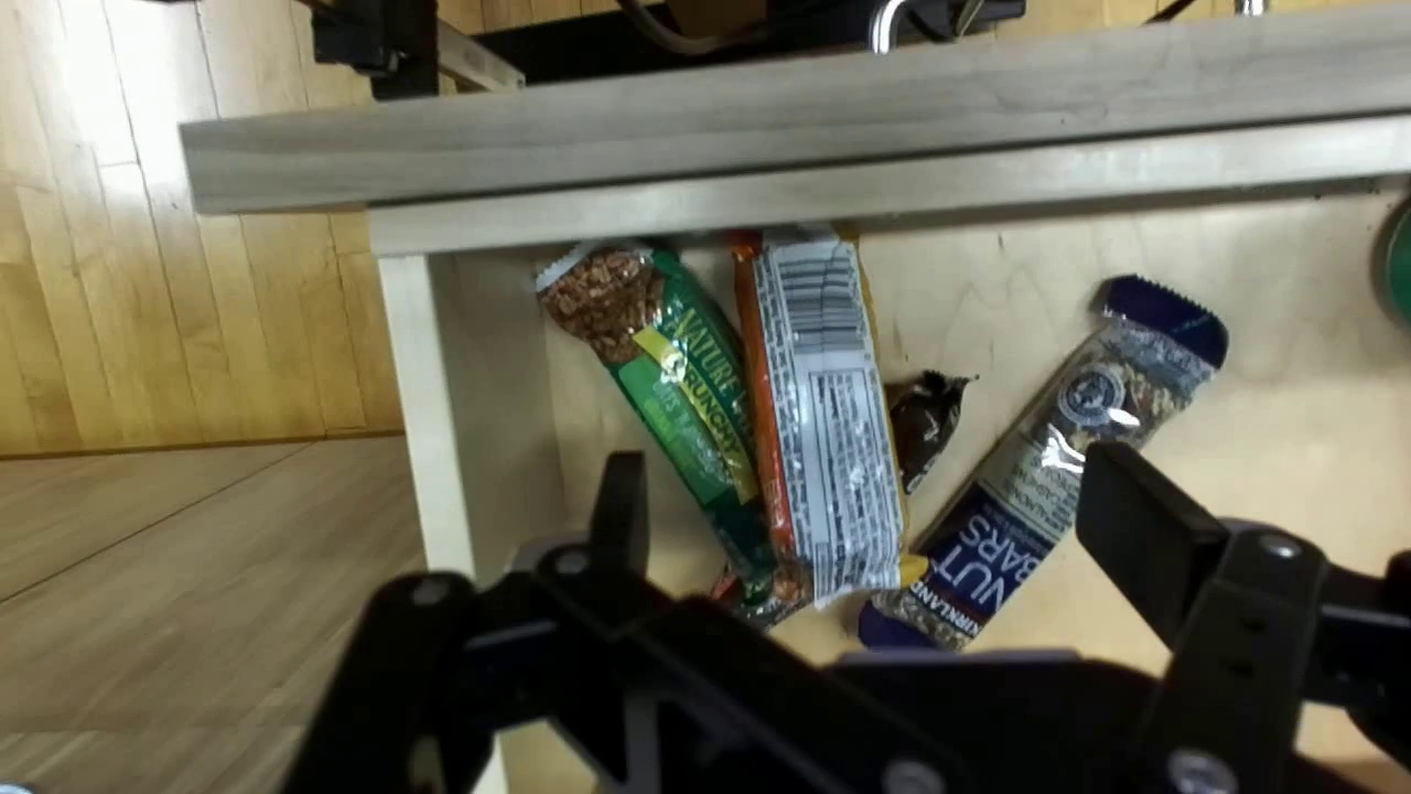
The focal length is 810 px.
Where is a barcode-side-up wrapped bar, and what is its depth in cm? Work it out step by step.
Location: (832, 419)
Edges: (793, 242), (847, 593)
Size in pixels = √((847 − 793)² + (593 − 242)²) = 355 px
Physical size ≈ 10.7 cm
Distance = focal length × physical size ÷ size in pixels = 810 × 10.7 ÷ 355 = 24.4 cm
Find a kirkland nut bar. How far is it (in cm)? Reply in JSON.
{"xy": [1020, 495], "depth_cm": 28.2}
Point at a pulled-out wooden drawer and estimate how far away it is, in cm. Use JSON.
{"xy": [431, 441], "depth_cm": 21.4}
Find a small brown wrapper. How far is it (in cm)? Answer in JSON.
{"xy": [921, 425], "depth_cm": 27.3}
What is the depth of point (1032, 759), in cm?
8.3
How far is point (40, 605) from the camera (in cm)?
57.4
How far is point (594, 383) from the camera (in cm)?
30.1
